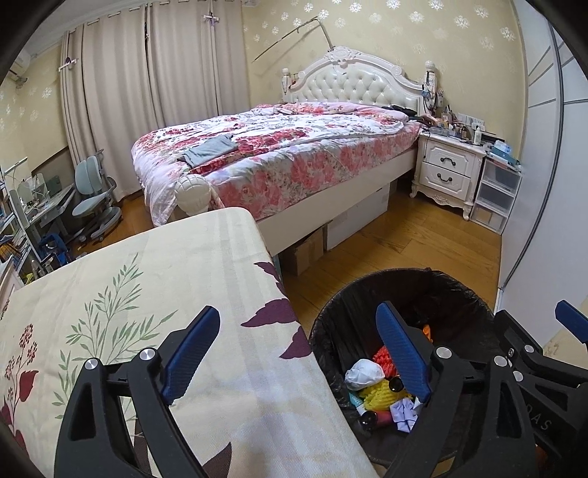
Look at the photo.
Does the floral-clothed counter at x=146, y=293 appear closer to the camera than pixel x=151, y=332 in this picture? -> Nope
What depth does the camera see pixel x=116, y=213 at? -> Roughly 69.8 inches.
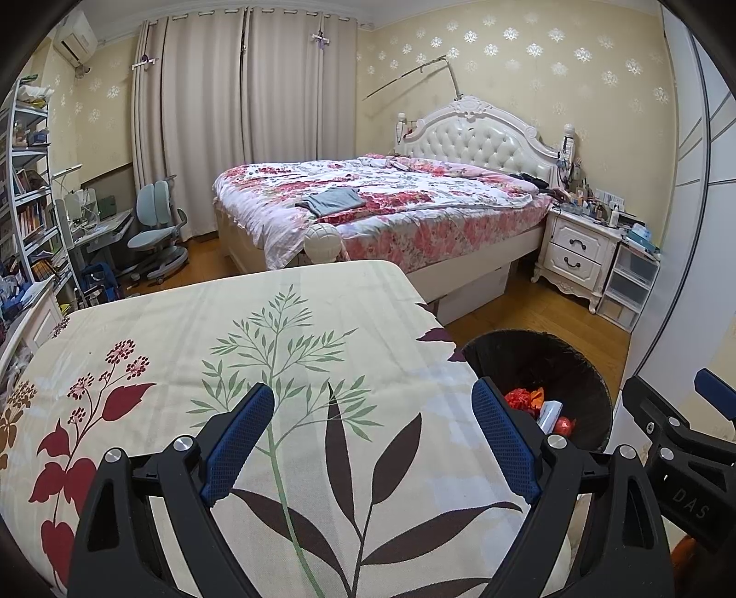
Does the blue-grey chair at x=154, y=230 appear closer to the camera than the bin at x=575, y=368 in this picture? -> Nope
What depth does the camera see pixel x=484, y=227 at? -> Roughly 43.7 inches.
